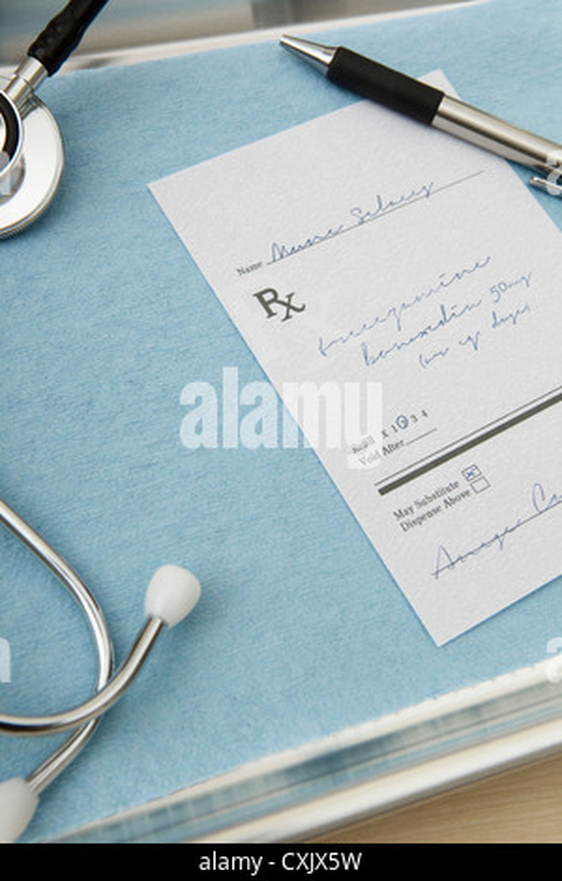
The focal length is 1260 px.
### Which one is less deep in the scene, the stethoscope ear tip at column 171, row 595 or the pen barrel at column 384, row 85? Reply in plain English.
The nearer one is the stethoscope ear tip.

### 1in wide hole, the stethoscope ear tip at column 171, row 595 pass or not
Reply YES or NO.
YES.

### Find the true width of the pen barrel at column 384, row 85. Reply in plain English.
About 0.4in, judging by the image.

